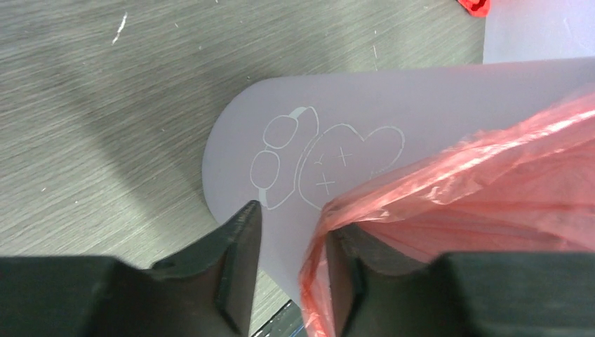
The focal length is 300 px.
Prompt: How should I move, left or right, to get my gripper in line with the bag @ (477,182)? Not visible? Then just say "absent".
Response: right

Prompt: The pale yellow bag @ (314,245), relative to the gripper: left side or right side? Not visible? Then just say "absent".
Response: absent

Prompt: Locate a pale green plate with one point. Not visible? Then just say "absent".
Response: absent

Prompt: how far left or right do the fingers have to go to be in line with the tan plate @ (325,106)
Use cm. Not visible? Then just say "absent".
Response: absent

